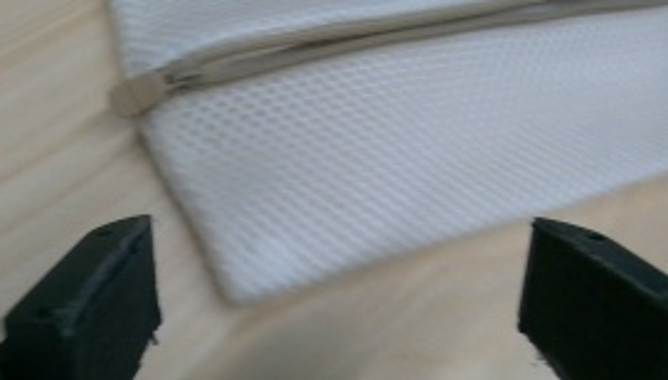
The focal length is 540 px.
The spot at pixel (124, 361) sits 79 millimeters from the camera.
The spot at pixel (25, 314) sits 64 millimeters from the camera.
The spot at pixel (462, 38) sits 188 millimeters from the camera.
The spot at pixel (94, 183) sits 151 millimeters from the camera.
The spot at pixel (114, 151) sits 158 millimeters from the camera.
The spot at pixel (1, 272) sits 132 millimeters from the camera.
